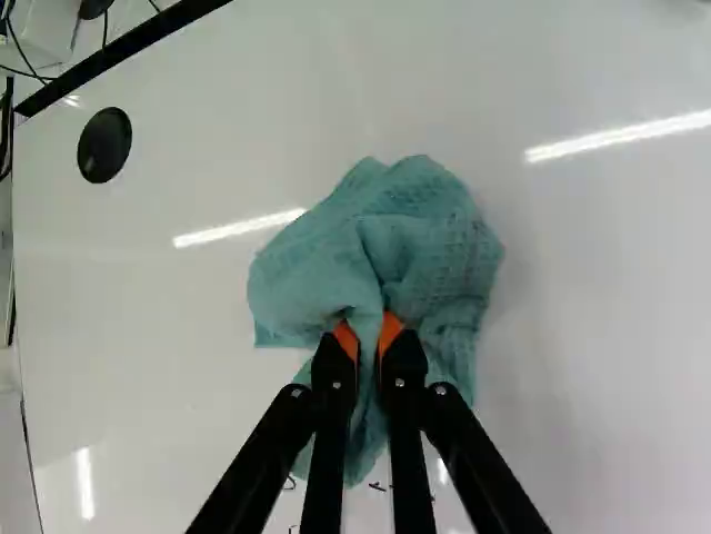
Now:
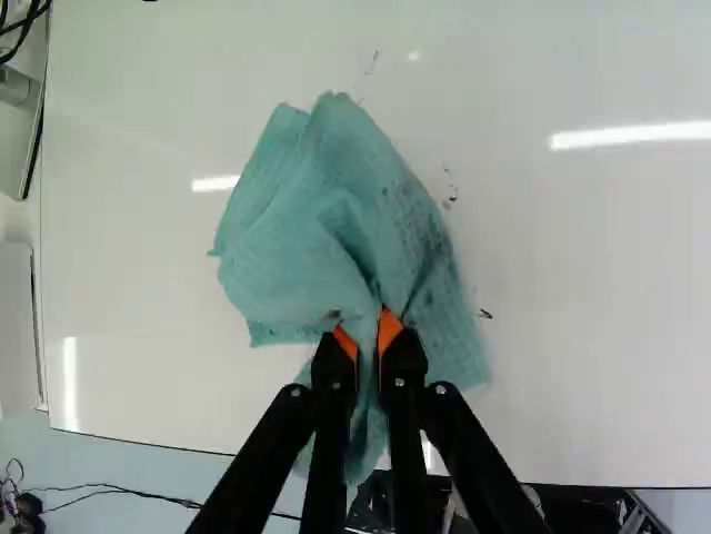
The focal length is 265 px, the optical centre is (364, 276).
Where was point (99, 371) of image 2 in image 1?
out of view
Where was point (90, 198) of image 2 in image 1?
[63, 372]
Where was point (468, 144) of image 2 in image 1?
hidden
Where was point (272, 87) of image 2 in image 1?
[213, 276]
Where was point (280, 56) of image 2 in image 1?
[217, 247]
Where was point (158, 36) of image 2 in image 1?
[108, 220]
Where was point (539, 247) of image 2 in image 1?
hidden
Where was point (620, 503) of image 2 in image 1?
out of view
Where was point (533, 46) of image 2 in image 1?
hidden
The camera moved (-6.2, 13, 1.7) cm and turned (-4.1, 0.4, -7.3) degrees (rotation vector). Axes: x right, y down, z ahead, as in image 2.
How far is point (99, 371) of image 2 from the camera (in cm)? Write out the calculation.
In image 1: out of view, so can't triangulate
Estimated depth ~ 27.3 cm
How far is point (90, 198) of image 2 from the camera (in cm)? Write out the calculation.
In image 1: (63, 372)
Lens distortion: too large to triangulate
Estimated depth ~ 28.2 cm
